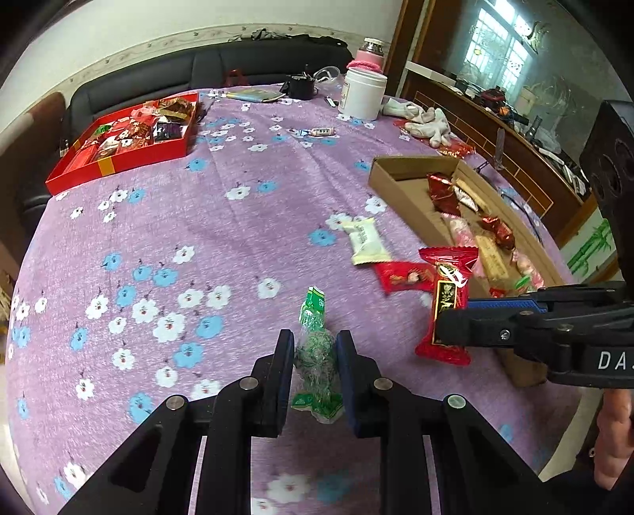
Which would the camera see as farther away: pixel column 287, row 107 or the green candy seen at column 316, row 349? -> pixel column 287, row 107
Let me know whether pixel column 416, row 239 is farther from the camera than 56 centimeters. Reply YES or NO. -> NO
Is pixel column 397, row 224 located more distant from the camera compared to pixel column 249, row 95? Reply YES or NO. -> NO
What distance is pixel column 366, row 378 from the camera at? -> 8.2 centimeters
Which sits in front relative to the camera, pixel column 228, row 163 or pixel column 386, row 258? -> pixel column 386, row 258
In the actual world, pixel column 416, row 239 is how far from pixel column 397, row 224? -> 2.5 centimeters
